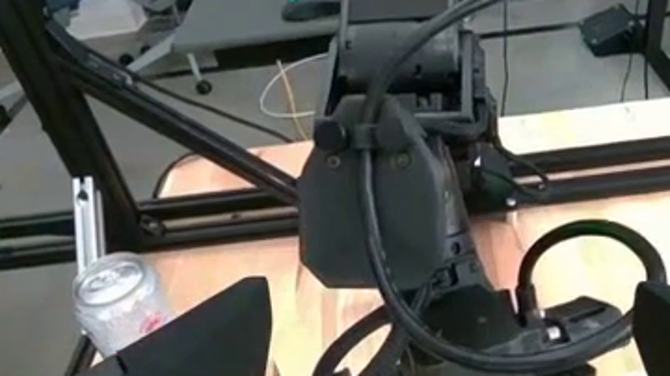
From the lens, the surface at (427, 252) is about 0.227 meters away.
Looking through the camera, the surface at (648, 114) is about 0.721 meters away.
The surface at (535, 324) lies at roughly 0.248 meters from the camera.
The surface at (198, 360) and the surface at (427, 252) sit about 0.159 meters from each other.
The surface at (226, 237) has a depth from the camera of 0.679 meters.
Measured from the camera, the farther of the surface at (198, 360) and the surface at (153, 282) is the surface at (153, 282).
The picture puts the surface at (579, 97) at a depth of 2.353 meters.
